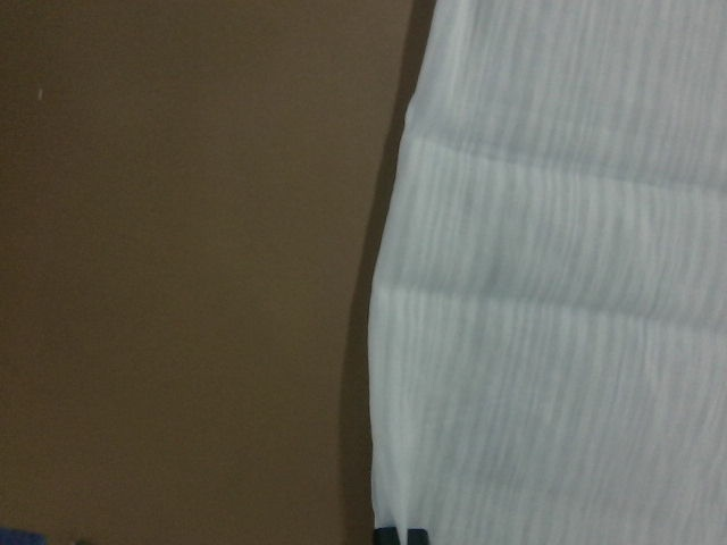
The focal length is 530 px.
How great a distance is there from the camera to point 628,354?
0.529 ft

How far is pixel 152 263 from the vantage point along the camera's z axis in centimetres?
15.4

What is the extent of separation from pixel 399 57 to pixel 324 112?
2.8 cm

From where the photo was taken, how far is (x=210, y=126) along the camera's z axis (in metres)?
0.15

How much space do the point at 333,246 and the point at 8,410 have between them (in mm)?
105

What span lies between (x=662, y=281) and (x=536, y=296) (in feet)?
0.13

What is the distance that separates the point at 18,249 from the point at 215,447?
0.265 feet

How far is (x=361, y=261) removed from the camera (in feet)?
0.52

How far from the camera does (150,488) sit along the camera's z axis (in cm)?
15.3

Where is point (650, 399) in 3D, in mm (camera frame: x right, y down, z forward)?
(88, 38, 162)

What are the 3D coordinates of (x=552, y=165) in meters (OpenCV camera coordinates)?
(0.057, -0.033, 0.159)

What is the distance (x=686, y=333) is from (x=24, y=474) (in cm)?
20.1

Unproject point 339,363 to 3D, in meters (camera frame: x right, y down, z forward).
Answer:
(-0.007, 0.026, 0.157)

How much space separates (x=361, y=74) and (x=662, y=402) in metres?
0.14

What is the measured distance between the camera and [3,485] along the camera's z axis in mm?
151

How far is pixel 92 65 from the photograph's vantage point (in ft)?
0.50

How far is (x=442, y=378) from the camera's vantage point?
16.0 cm

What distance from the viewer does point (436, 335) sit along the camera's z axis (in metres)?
0.16
